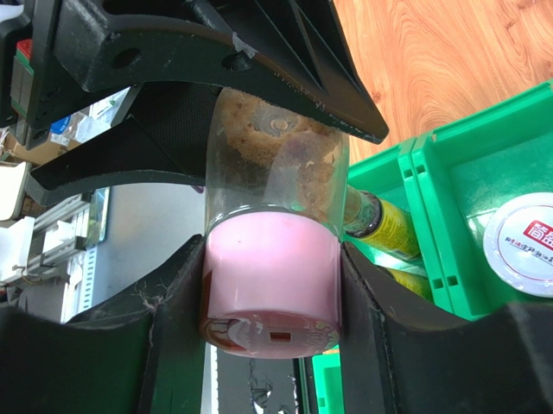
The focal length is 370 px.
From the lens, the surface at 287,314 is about 10 cm away.
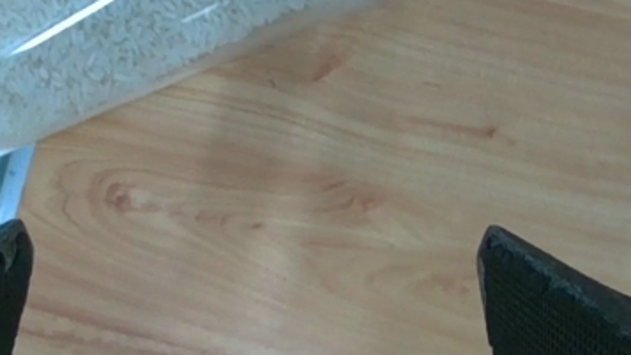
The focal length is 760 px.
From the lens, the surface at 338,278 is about 26 cm away.
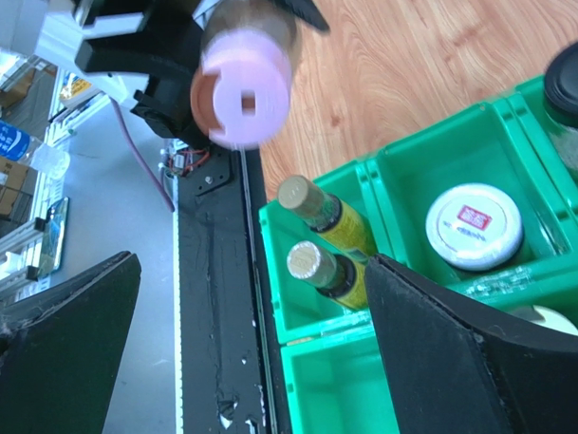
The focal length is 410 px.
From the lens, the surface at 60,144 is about 95 cm away.
